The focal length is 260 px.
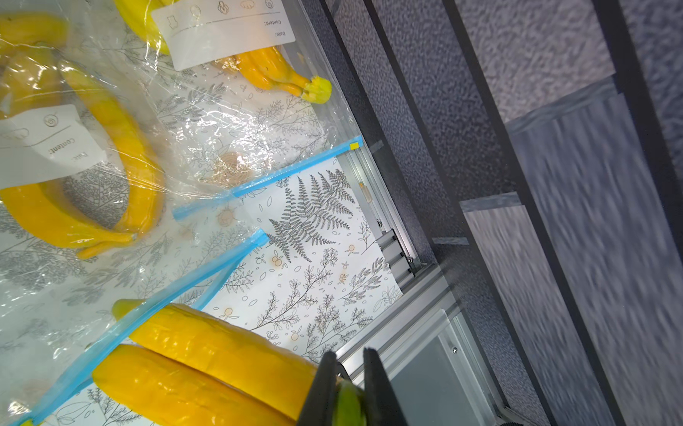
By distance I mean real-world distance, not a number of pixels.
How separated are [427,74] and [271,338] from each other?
0.353 meters

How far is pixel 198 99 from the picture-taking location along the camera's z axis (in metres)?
0.324

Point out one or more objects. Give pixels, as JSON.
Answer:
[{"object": "clear zip-top bag", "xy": [25, 288]}]

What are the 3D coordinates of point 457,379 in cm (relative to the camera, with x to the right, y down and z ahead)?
(19.8, 26.4, 43.2)

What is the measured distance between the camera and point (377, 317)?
38.7 cm

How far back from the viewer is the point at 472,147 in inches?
11.24

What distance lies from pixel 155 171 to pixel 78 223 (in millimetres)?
83

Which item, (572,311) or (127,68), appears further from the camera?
(127,68)

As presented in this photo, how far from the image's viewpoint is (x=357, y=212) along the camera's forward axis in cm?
39.0

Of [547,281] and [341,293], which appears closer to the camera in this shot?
[547,281]

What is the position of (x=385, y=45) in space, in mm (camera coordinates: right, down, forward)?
(56, -198, 329)

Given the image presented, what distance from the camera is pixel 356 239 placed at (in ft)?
1.268

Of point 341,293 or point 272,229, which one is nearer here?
point 272,229

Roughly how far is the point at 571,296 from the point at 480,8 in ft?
0.902

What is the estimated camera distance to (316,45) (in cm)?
41.8

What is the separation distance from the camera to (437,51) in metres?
0.273

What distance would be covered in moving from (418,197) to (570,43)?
0.789 feet

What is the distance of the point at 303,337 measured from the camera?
0.344 metres
